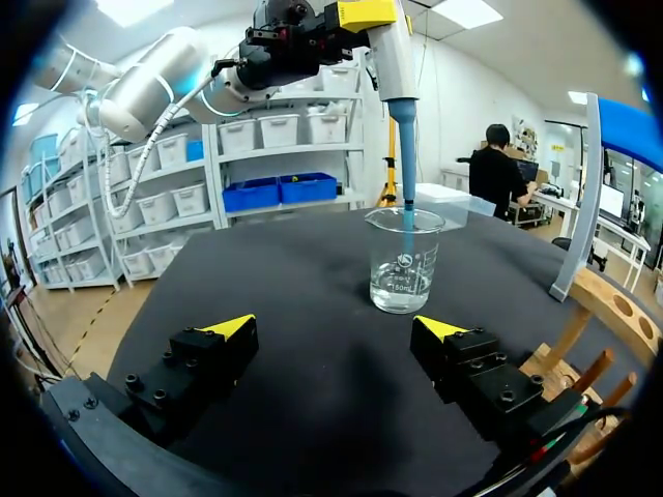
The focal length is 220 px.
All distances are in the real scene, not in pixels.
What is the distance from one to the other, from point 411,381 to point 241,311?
0.163 metres

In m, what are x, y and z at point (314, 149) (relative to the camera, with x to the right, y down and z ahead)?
(-0.157, -0.673, 1.492)

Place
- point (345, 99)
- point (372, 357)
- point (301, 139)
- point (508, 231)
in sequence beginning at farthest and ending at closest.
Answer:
1. point (301, 139)
2. point (345, 99)
3. point (508, 231)
4. point (372, 357)

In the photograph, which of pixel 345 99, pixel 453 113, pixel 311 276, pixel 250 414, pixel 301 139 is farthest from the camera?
pixel 453 113

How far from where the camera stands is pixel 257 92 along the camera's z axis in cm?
22.0

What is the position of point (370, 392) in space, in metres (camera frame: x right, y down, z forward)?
(0.022, 0.096, 0.114)

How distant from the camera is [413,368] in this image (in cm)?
12.8

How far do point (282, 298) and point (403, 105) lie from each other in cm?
20.4

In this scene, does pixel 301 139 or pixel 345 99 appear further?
pixel 301 139

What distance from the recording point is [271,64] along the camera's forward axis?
153 millimetres

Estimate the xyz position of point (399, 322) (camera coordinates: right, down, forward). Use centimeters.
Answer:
(5.4, 6.9, 17.4)

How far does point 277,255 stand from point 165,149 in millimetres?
1657

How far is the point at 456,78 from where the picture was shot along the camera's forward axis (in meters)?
2.005

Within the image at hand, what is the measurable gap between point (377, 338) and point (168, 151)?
1.827m

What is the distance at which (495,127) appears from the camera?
110.3cm

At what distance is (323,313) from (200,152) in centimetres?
164.3

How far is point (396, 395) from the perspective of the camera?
0.362 feet

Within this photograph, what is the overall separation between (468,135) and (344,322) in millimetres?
3251

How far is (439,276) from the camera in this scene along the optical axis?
9.10 inches

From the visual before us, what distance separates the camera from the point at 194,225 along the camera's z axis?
1670mm

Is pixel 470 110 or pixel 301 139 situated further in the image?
pixel 470 110

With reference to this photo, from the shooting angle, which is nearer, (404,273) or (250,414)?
(250,414)

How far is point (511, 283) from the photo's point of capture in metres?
0.198
